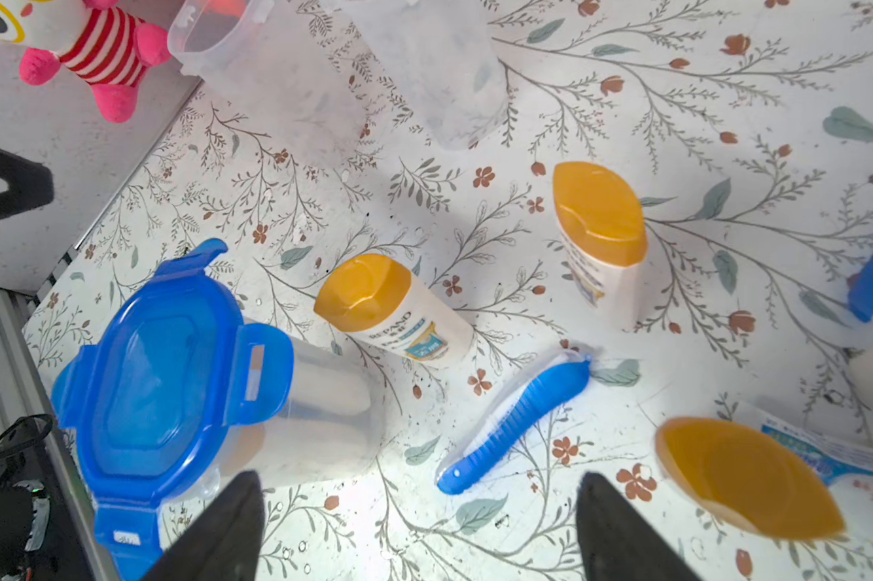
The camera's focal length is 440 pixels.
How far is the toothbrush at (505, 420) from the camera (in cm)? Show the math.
Physical size ≈ 10.5 cm
Opposite edges: (437, 480), (582, 354)
Size in pixels = sqrt((582 - 437)^2 + (480 - 354)^2) = 192 px
Depth = focal length * physical size / size in pixels = 440 * 10.5 / 192 = 24.1 cm
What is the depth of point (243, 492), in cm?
8.7
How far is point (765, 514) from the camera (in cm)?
11.0
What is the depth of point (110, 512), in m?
0.164
